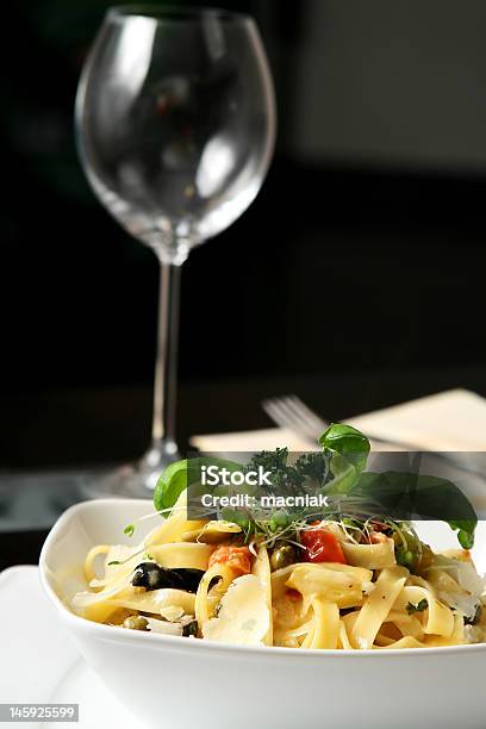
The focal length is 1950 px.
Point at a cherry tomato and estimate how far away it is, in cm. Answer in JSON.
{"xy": [322, 547], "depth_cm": 64.0}
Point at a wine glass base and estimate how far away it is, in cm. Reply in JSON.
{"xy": [134, 475], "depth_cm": 91.8}
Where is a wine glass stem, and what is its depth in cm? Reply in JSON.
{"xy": [167, 360], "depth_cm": 95.4}
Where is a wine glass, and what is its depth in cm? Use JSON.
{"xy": [173, 159], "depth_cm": 91.6}
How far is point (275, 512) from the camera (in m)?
0.647
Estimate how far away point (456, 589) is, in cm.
65.2
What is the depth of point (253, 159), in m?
0.929
